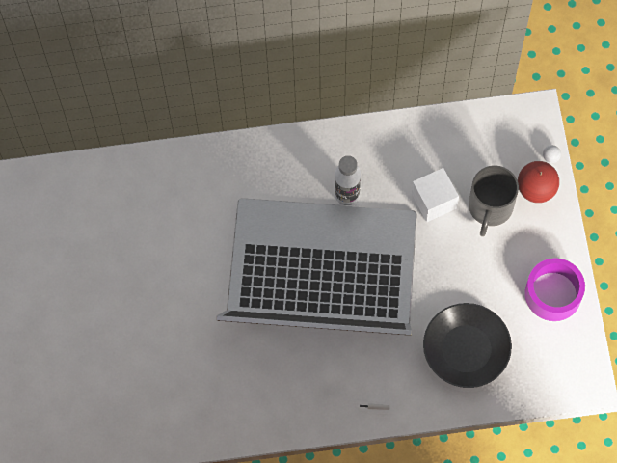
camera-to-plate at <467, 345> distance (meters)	3.04
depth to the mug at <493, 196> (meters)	3.13
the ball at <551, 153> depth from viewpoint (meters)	3.13
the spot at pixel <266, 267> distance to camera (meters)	3.08
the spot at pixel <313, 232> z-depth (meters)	3.10
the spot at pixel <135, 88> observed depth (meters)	3.50
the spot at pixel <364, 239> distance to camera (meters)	3.10
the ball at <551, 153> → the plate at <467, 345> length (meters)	0.37
